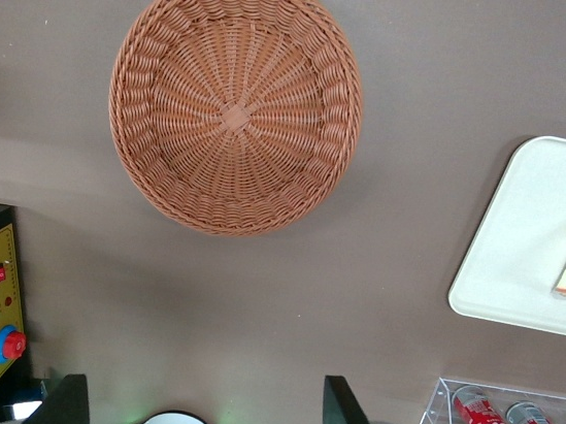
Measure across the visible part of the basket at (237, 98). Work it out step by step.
Real span ~ 29.0 cm
Edge pixels: (110, 117), (360, 117)
Span in pixels = 360 - 110 = 250 px
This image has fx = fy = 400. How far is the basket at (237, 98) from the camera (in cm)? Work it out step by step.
Distance from the camera = focal length * real span / span in pixels = 400 * 29.0 / 250 = 46.4 cm
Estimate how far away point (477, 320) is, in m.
0.611
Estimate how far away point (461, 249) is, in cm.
56.6
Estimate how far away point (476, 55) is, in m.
0.468
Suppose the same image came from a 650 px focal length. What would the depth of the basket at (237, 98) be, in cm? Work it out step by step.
Distance from the camera = focal length * real span / span in pixels = 650 * 29.0 / 250 = 75.4 cm
